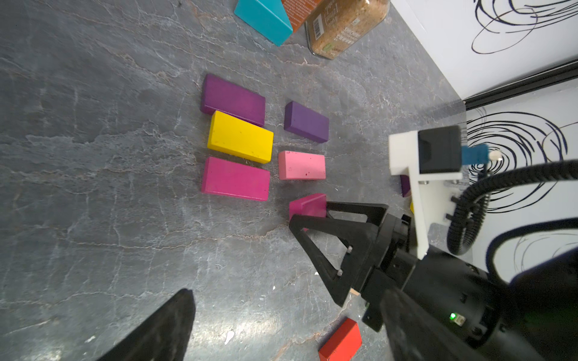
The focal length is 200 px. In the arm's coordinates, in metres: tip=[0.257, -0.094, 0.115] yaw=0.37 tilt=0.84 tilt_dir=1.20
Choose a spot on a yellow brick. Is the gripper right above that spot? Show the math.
Yellow brick: at (237, 138)
Going straight down, the gripper lands at: (214, 254)
Gap right in the picture ≈ 0.014 m
Gap up in the picture ≈ 0.099 m
Picture right, in the arm's axes = (cos(yaw), sin(yaw)) = (cos(0.37), sin(0.37)) = (0.932, 0.362)
Picture up, in the arm's axes = (-sin(yaw), cos(yaw)) = (-0.362, 0.932)
Move = gap right · picture right + gap up · picture up = 0.014 · (0.932, 0.362) + 0.099 · (-0.362, 0.932) = (-0.023, 0.097) m
New position = tip + move = (0.257, -0.094) + (-0.023, 0.097) = (0.234, 0.003) m
Distance to move = √((-0.023)² + 0.097²) = 0.100 m
Lined up (within 0.02 m)? 0.100 ≥ 0.02, so no
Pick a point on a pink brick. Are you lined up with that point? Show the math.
Pink brick: at (299, 166)
Going straight down, the gripper lands at: (214, 254)
Gap right in the picture ≈ 0.088 m
Gap up in the picture ≈ 0.082 m
Picture right, in the arm's axes = (cos(yaw), sin(yaw)) = (cos(0.37), sin(0.37)) = (0.932, 0.362)
Picture up, in the arm's axes = (-sin(yaw), cos(yaw)) = (-0.362, 0.932)
Move = gap right · picture right + gap up · picture up = 0.088 · (0.932, 0.362) + 0.082 · (-0.362, 0.932) = (0.052, 0.108) m
New position = tip + move = (0.257, -0.094) + (0.052, 0.108) = (0.309, 0.014) m
Distance to move = √(0.052² + 0.108²) = 0.120 m
Lined up (within 0.02 m)? 0.120 ≥ 0.02, so no
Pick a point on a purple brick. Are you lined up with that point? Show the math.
Purple brick: at (227, 98)
Going straight down, the gripper lands at: (214, 254)
Gap right in the picture ≈ 0.003 m
Gap up in the picture ≈ 0.133 m
Picture right, in the arm's axes = (cos(yaw), sin(yaw)) = (cos(0.37), sin(0.37)) = (0.932, 0.362)
Picture up, in the arm's axes = (-sin(yaw), cos(yaw)) = (-0.362, 0.932)
Move = gap right · picture right + gap up · picture up = 0.003 · (0.932, 0.362) + 0.133 · (-0.362, 0.932) = (-0.045, 0.125) m
New position = tip + move = (0.257, -0.094) + (-0.045, 0.125) = (0.212, 0.031) m
Distance to move = √((-0.045)² + 0.125²) = 0.133 m
Lined up (within 0.02 m)? 0.133 ≥ 0.02, so no
